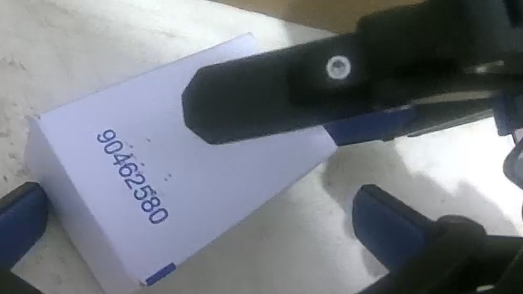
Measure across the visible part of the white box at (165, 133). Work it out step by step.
Physical size ≈ 5.4 cm
Edge pixels: (131, 79), (227, 229)
Size in pixels = sqrt((227 - 131)^2 + (229 - 79)^2) = 178 px
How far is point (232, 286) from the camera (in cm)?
16.3
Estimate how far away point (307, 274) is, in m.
0.178
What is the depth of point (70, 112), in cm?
13.4
